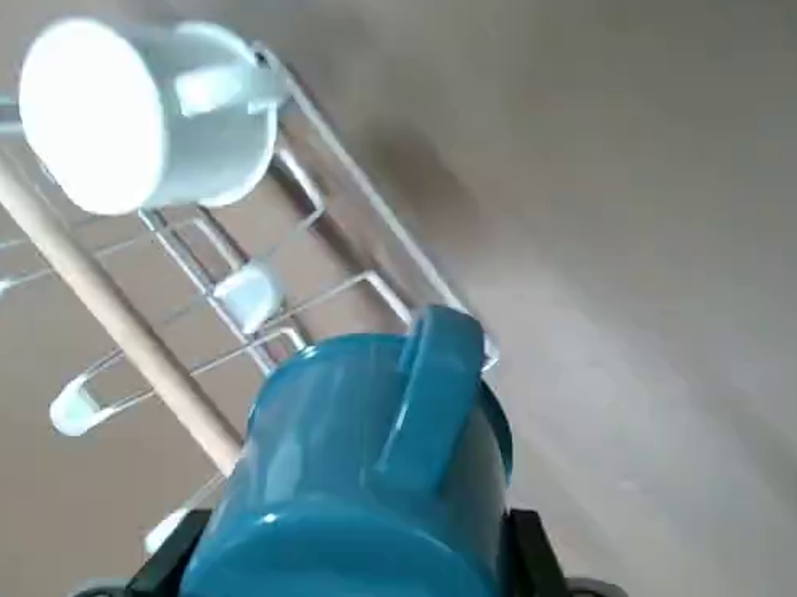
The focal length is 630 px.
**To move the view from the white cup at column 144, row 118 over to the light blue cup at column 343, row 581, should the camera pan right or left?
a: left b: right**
b

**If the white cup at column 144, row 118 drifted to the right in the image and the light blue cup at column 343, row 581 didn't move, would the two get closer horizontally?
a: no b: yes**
b

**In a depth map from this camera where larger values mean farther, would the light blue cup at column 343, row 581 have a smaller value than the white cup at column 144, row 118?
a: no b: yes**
b

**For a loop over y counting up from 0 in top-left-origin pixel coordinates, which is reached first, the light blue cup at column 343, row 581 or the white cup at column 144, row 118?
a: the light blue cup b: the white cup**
b

